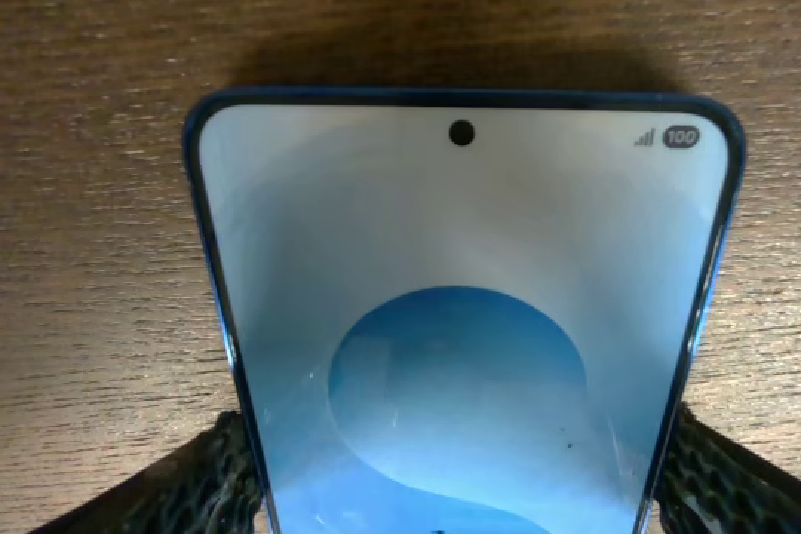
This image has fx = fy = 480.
How far is the phone at pixel <463, 238> from the end of the gripper fingers? Measure in cm. Tell me briefly.
Around 4.9 centimetres to the phone at pixel <463, 238>.
